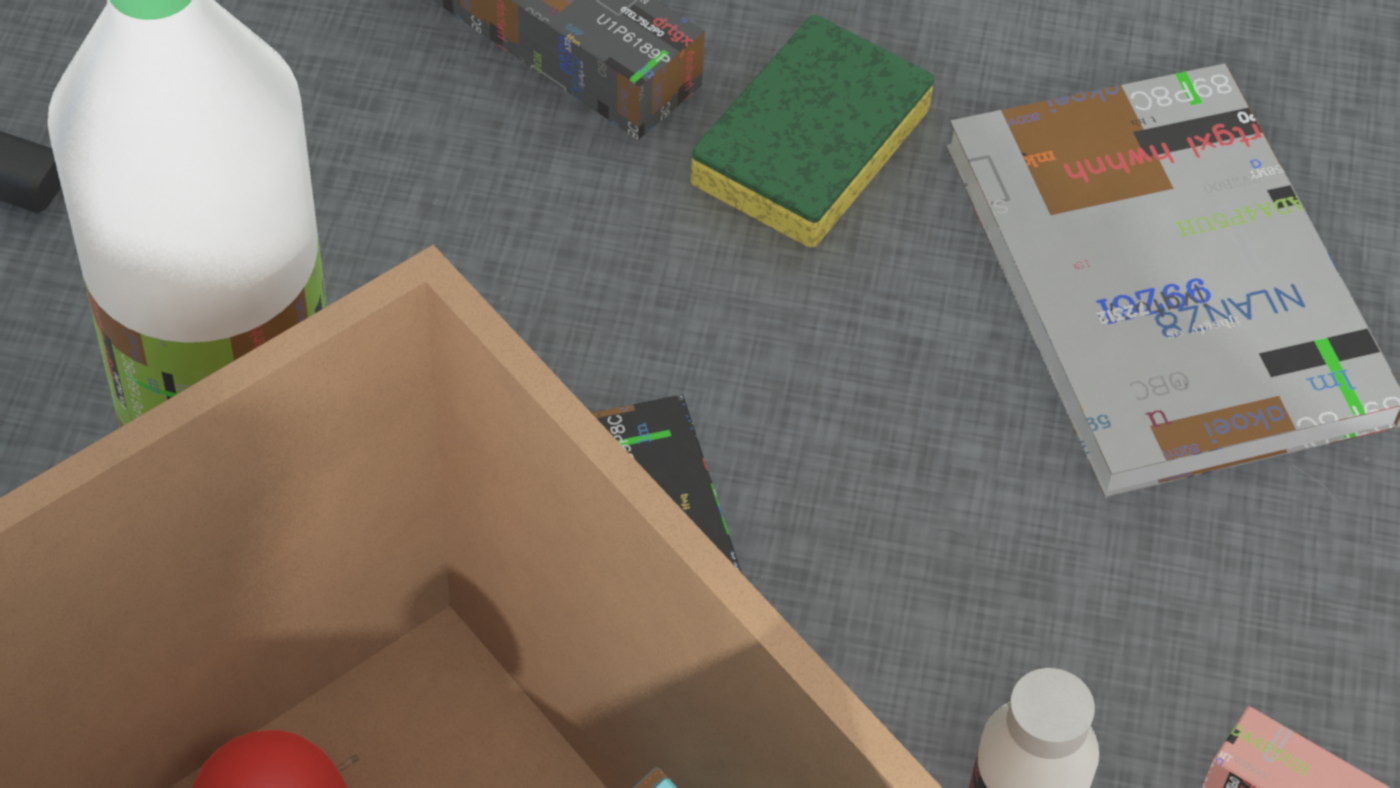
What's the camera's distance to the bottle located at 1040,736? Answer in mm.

975

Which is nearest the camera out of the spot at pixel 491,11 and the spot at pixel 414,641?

spot at pixel 414,641

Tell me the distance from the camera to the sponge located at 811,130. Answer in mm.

1244

